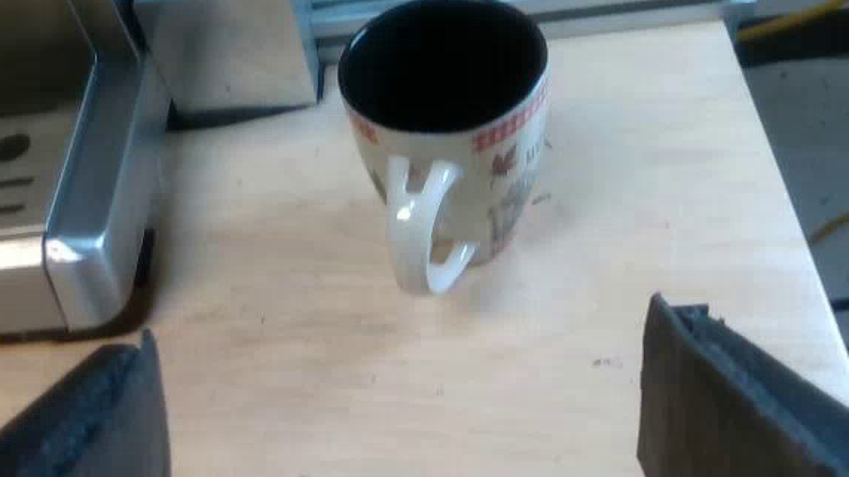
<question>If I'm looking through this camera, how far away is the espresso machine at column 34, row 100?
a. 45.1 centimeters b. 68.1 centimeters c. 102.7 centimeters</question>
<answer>a.</answer>
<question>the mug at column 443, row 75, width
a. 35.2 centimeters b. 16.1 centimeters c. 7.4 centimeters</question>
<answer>c.</answer>
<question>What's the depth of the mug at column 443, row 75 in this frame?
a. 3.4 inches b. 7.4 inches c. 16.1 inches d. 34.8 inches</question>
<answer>c.</answer>
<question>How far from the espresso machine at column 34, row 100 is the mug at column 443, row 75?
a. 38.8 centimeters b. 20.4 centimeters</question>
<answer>b.</answer>
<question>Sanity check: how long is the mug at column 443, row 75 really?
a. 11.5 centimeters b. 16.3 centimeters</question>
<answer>a.</answer>
